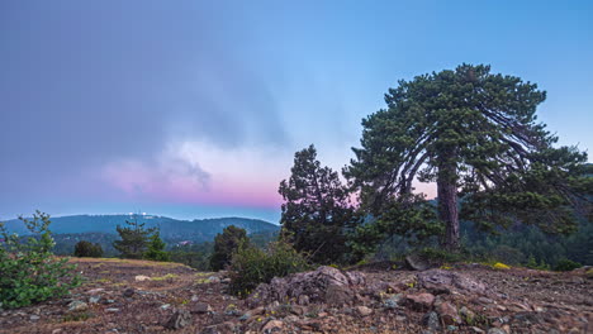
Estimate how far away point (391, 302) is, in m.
3.273
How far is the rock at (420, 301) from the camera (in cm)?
314.5
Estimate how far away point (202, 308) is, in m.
3.932
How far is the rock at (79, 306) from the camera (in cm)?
412.5
